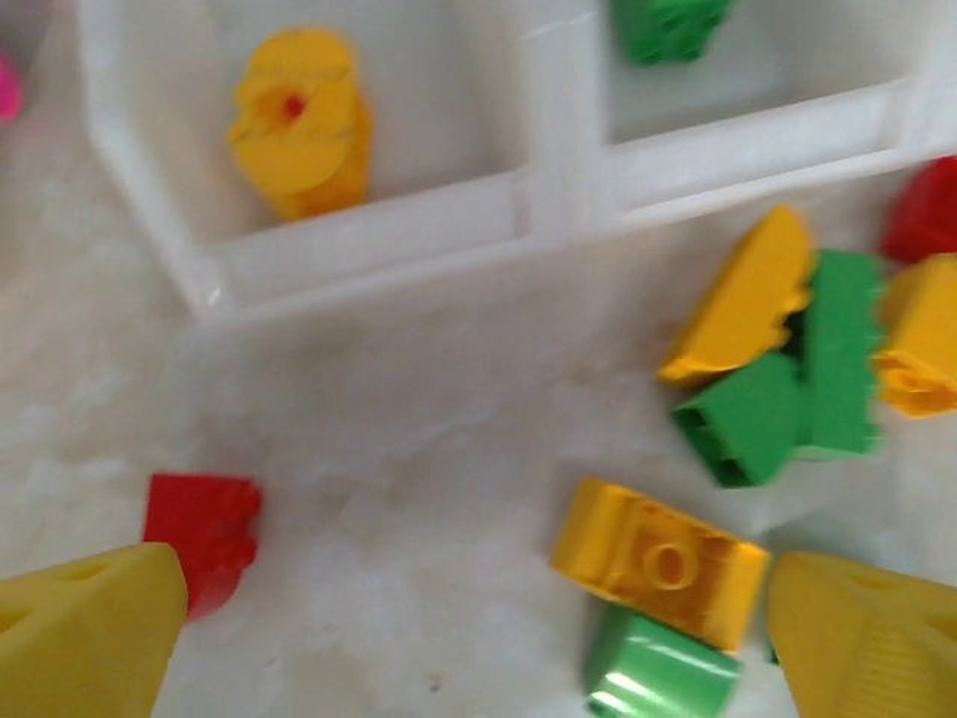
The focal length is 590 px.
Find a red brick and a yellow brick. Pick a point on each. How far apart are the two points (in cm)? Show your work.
Red brick: at (202, 533), depth ≈ 17.2 cm
Yellow brick: at (658, 561), depth ≈ 17.5 cm
Offset in the image plane ≈ 13.5 cm
Depth offset = 17.5 - 17.2 = 0.3 cm
Distance = √(offset in the image plane² + depth offset²) = √(13.5² + 0.3²) = 13.5 cm
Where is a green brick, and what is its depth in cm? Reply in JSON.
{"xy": [658, 673], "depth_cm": 16.0}
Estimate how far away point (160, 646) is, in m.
0.089
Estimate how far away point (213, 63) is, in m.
0.225
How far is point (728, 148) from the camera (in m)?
0.180
